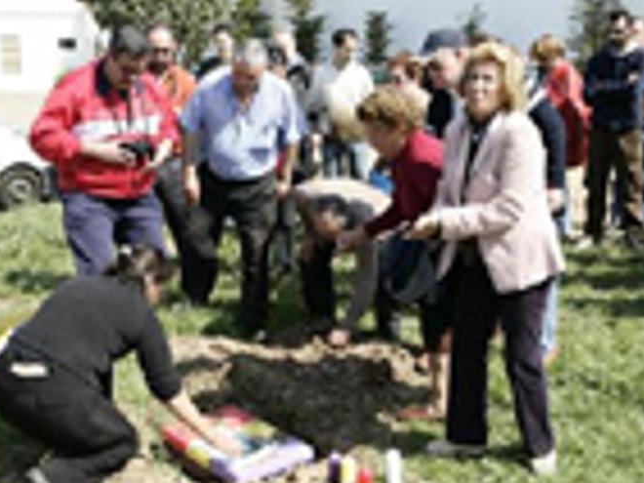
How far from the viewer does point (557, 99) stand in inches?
325

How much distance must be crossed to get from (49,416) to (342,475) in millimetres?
1244

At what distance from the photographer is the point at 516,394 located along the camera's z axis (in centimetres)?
394

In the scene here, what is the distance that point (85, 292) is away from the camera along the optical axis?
12.2 feet

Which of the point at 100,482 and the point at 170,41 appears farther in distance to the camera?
the point at 170,41

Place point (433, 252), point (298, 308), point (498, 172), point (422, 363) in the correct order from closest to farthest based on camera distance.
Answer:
point (498, 172), point (433, 252), point (422, 363), point (298, 308)

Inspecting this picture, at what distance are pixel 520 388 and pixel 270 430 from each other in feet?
4.23

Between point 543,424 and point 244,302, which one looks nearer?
point 543,424

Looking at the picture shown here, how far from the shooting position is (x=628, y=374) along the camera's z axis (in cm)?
525

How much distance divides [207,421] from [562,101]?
16.9 ft

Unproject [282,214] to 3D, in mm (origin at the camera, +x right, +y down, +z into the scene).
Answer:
(-315, -217, 7224)

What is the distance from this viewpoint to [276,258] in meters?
7.56

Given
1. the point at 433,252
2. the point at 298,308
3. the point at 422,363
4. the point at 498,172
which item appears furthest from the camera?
the point at 298,308

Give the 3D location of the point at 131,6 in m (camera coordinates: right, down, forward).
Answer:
(-9.65, -11.91, 45.63)

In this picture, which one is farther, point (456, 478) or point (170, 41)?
point (170, 41)

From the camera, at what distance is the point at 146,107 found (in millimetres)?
5107

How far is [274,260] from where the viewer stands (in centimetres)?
764

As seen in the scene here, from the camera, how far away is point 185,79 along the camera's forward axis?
7.50 meters

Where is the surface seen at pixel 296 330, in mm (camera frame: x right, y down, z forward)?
(-167, 573, 5862)

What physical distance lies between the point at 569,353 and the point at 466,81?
246 centimetres

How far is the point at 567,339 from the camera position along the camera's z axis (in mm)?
5850

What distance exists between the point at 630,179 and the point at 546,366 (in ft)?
11.5

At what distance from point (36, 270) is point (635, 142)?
17.6ft
